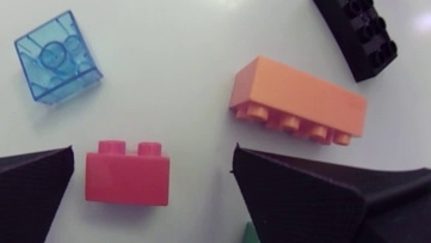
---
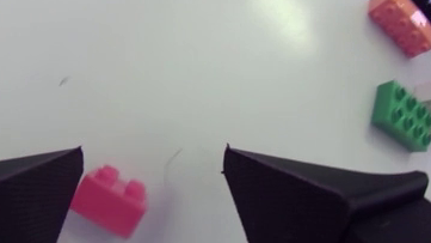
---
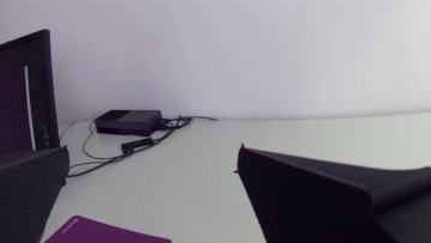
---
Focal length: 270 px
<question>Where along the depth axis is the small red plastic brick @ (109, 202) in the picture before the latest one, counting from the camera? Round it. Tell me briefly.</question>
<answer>Looks like 4 inches.</answer>
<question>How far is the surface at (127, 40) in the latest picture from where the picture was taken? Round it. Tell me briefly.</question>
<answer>Roughly 38 inches from the viewpoint.</answer>
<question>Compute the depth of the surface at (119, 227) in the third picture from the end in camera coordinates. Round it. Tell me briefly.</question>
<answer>Looks like 5 inches.</answer>
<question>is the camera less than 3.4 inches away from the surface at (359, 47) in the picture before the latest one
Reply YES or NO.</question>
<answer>NO</answer>
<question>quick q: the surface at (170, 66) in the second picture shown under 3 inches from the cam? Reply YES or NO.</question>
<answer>NO</answer>
